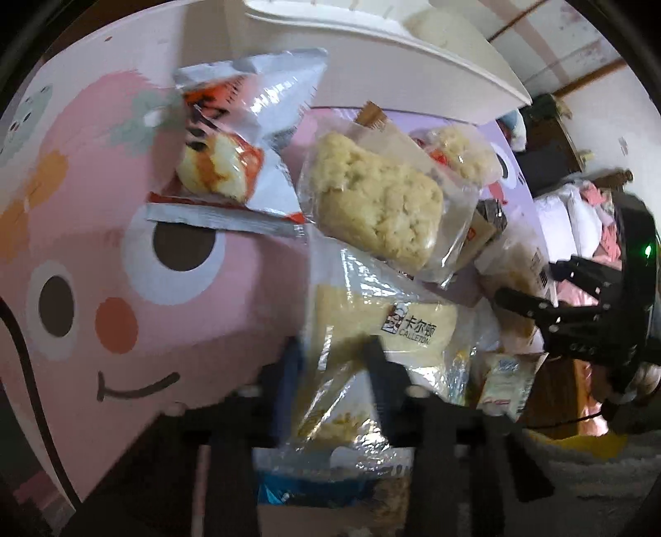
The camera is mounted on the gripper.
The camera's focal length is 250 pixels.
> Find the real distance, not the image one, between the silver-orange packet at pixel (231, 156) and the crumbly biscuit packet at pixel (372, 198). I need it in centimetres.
7.2
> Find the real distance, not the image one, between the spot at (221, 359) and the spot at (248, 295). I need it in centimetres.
4.0
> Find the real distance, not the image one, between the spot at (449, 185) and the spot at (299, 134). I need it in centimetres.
10.9
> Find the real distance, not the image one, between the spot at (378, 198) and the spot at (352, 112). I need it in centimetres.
10.6
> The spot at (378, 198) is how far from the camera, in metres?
0.126
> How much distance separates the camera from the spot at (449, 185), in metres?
0.149
